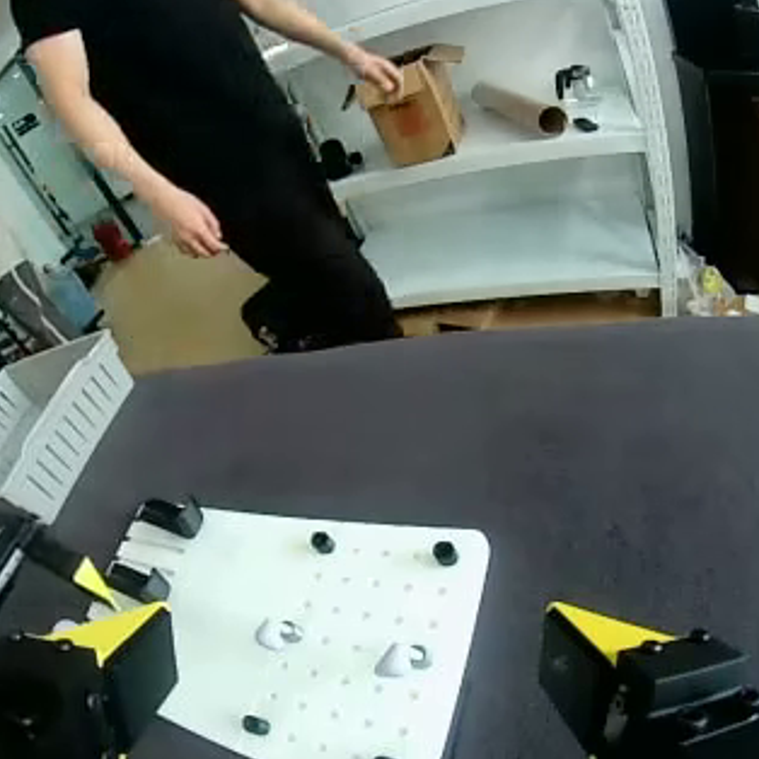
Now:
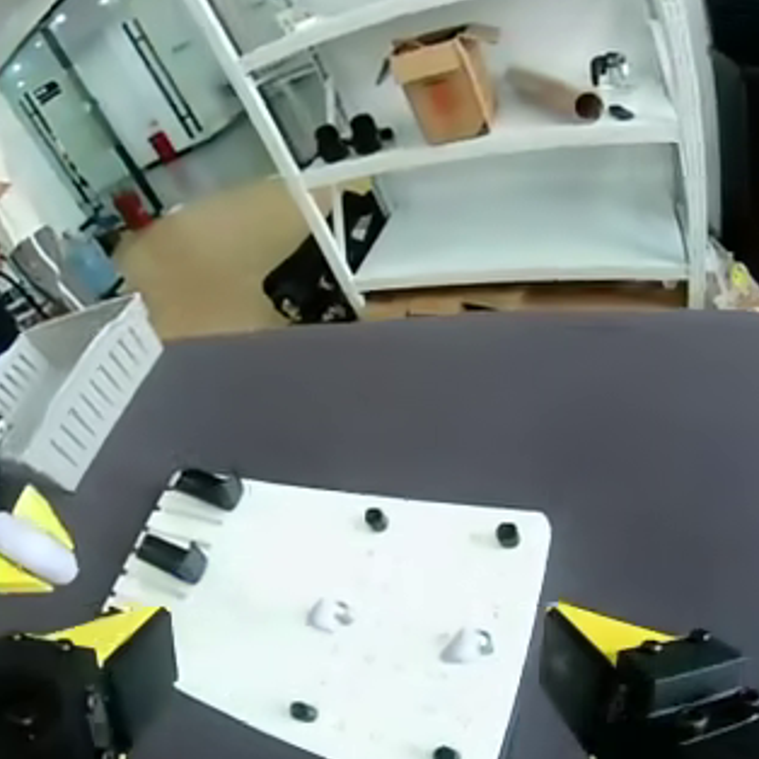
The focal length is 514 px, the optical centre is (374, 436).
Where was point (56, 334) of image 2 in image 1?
[34, 371]
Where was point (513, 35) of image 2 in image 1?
[477, 53]
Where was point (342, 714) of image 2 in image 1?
[290, 727]
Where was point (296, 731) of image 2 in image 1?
[249, 743]
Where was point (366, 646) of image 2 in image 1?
[311, 662]
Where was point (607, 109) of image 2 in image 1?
[572, 122]
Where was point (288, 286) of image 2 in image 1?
[266, 313]
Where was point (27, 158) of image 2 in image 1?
[7, 191]
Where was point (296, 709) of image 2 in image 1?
[248, 722]
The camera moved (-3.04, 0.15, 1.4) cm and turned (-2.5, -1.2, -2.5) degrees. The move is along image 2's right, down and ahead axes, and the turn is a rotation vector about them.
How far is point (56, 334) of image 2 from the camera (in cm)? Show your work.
Same point in image 1: (34, 371)
Lens distortion: too large to triangulate
Depth ~ 64.3 cm
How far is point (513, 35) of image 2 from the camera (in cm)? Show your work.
Same point in image 1: (477, 53)
Lens distortion: too large to triangulate
Depth ~ 116.7 cm
